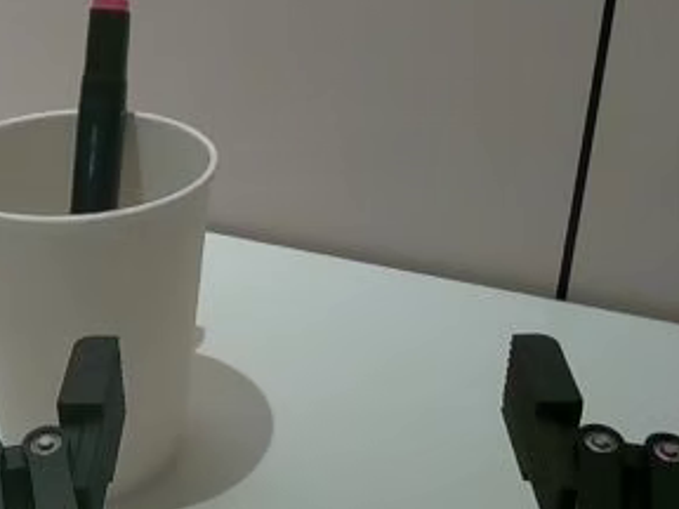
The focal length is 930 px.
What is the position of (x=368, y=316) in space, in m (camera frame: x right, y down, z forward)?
(0.012, 0.027, 0.425)

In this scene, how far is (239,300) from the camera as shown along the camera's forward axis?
0.431 meters

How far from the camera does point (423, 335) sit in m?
0.414

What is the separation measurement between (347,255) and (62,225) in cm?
24.5

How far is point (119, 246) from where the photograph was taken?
255 millimetres

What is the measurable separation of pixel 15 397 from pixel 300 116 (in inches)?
8.41

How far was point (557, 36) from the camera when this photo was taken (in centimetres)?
39.5

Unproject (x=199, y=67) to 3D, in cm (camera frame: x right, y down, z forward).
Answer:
(-7.0, -9.3, 45.1)

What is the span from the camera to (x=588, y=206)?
42.7 centimetres

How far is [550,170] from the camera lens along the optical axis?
424 mm

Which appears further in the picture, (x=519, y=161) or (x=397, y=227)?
(x=397, y=227)

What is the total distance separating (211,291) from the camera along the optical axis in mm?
436

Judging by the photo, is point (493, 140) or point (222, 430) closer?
point (222, 430)

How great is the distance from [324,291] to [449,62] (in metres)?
0.121

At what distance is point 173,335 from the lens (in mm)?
291

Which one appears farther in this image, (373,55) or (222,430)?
(373,55)

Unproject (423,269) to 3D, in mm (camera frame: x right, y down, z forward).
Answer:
(41, 7, 468)

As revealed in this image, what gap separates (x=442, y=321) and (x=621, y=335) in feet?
0.255

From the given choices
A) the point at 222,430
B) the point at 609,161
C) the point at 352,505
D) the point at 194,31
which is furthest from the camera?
the point at 194,31

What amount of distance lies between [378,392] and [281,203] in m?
0.135

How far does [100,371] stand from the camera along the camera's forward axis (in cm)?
15.9

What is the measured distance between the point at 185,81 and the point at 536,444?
1.108ft

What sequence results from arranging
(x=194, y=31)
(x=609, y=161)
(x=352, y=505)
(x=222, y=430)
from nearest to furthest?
1. (x=352, y=505)
2. (x=222, y=430)
3. (x=609, y=161)
4. (x=194, y=31)
